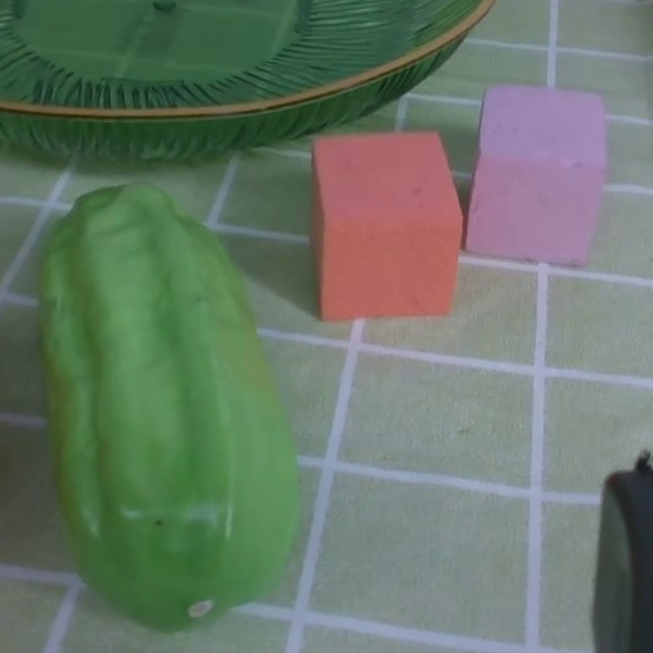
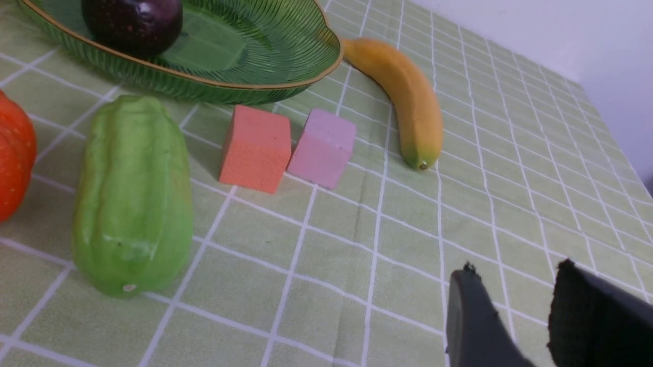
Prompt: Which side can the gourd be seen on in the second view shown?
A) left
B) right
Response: A

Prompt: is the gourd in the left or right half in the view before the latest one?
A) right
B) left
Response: B

